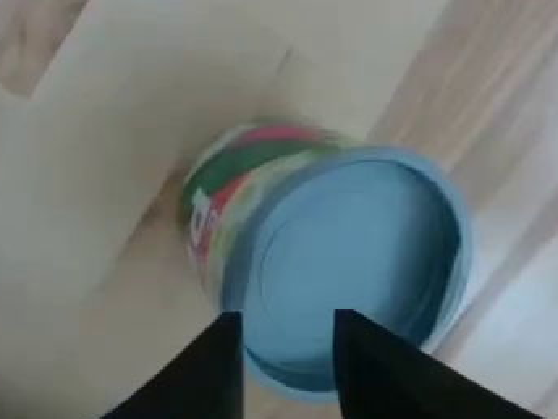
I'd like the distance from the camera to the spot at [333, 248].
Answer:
12.2 cm
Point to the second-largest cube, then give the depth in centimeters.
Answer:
no second-largest cube visible
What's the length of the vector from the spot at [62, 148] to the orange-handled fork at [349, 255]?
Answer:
not visible
